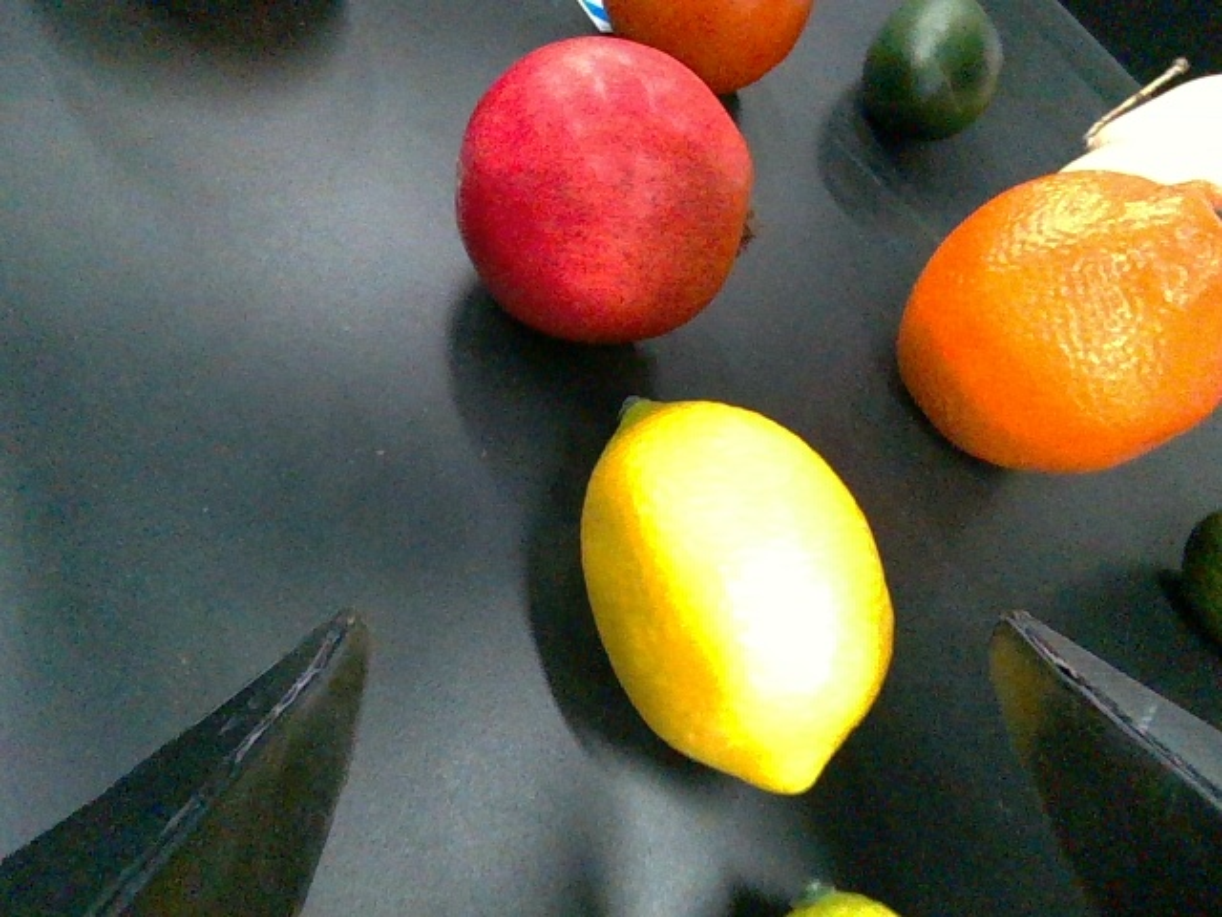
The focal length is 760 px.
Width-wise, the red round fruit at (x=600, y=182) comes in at 7.1 cm.
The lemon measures 7.0 cm across.
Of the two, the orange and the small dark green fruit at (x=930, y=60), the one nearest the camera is the orange.
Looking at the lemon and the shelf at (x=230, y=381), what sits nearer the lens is the lemon.
